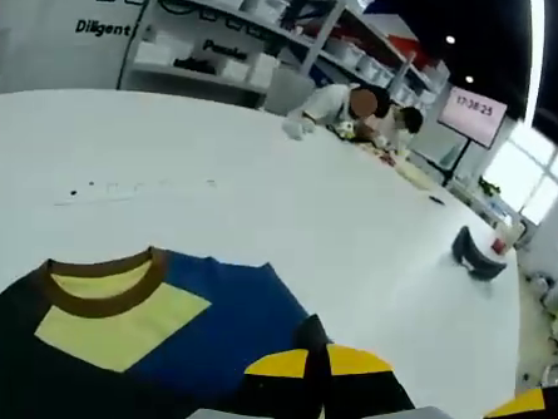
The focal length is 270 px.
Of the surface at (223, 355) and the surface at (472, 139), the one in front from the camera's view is the surface at (223, 355).
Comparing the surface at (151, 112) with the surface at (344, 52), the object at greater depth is the surface at (344, 52).
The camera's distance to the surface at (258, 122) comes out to 0.9 m.
